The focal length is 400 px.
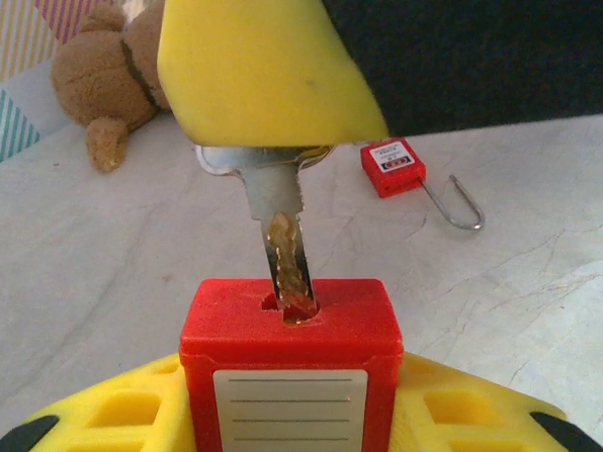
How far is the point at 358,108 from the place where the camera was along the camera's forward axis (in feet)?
0.134

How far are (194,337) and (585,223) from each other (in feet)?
0.951

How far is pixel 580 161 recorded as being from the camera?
1.002ft

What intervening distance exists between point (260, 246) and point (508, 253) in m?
0.175

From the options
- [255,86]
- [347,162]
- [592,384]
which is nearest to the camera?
[255,86]

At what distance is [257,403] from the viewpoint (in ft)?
0.226

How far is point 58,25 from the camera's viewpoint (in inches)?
18.75

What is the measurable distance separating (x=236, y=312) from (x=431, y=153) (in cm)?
30.8

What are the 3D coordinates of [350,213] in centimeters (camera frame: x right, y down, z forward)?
(3.9, -1.0, 31.6)

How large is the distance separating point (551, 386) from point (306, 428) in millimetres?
195

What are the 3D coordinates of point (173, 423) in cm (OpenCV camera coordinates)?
(-2.0, 3.1, 6.2)

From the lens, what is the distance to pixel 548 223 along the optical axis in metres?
0.274

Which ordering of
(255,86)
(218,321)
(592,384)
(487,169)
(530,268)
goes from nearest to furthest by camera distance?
(255,86)
(218,321)
(592,384)
(530,268)
(487,169)

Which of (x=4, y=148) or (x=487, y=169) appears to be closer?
(x=487, y=169)

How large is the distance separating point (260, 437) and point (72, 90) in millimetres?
461

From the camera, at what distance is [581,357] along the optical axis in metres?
0.215

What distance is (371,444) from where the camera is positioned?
7.4cm

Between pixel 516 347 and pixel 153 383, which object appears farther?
pixel 516 347

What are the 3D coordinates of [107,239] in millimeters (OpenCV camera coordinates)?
(-176, 12, 354)

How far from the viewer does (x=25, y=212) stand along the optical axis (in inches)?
16.02

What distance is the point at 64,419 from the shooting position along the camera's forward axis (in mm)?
61

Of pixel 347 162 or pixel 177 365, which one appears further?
pixel 347 162

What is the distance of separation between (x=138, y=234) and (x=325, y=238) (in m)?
0.170
